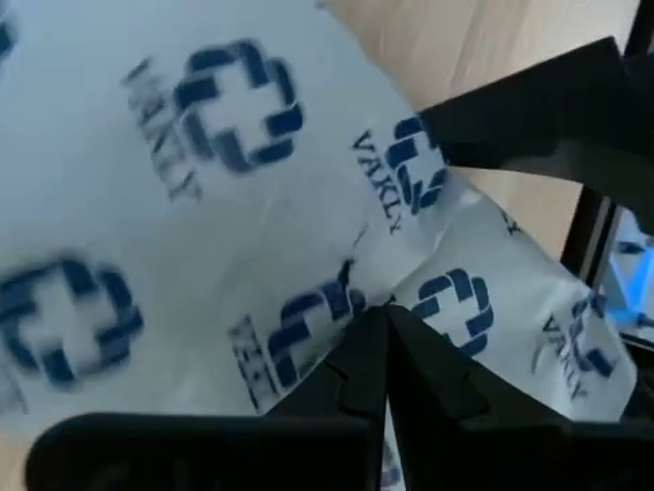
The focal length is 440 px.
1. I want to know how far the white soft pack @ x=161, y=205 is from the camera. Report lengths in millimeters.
94
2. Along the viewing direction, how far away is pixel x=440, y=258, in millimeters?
113
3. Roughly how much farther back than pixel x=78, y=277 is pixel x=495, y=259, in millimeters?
27
